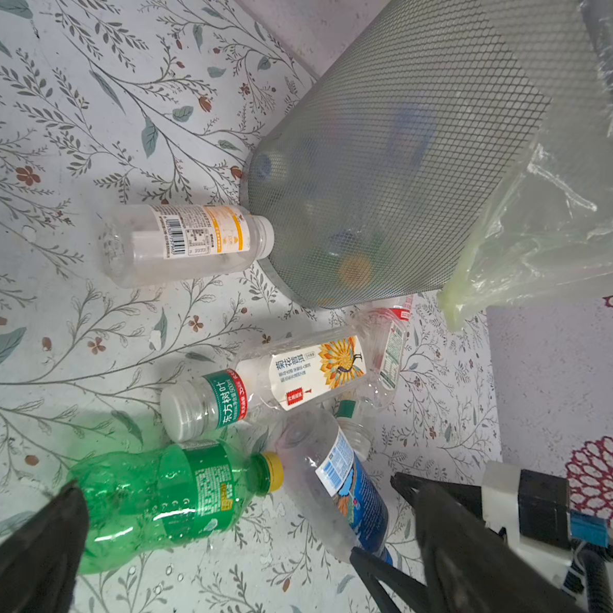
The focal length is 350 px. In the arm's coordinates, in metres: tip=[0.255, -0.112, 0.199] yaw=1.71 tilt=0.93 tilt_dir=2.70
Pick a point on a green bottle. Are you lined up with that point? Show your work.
Green bottle: pixel (172, 495)
Spot straight below the gripper: (86, 450)
Gap right in the image ≈ 0.041 m
Gap up in the image ≈ -0.023 m
Image right, in the arm's axes = (cos(yaw), sin(yaw)) = (cos(1.71), sin(1.71)) = (-0.139, 0.990)
Image up, in the arm's axes = (-sin(yaw), cos(yaw)) = (-0.990, -0.139)
Move = gap right × image right + gap up × image up = 0.041 × (-0.139, 0.990) + (-0.023) × (-0.990, -0.139) = (0.017, 0.044) m
Goal = tip + move = (0.255, -0.112) + (0.017, 0.044) = (0.272, -0.068) m
Length of the move = √(0.017² + 0.044²) = 0.047 m
Lined up (within 0.02 m)? 0.047 ≥ 0.02, so no
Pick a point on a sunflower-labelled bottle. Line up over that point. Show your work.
Sunflower-labelled bottle: pixel (290, 374)
Spot straight below the gripper: (86, 450)
Gap right in the image ≈ 0.139 m
Gap up in the image ≈ 0.052 m
Image right, in the arm's axes = (cos(yaw), sin(yaw)) = (cos(1.71), sin(1.71)) = (-0.139, 0.990)
Image up, in the arm's axes = (-sin(yaw), cos(yaw)) = (-0.990, -0.139)
Move = gap right × image right + gap up × image up = 0.139 × (-0.139, 0.990) + 0.052 × (-0.990, -0.139) = (-0.071, 0.130) m
Goal = tip + move = (0.255, -0.112) + (-0.071, 0.130) = (0.184, 0.018) m
Length of the move = √((-0.071)² + 0.130²) = 0.148 m
Already lined up (within 0.02 m)? 0.148 ≥ 0.02, so no
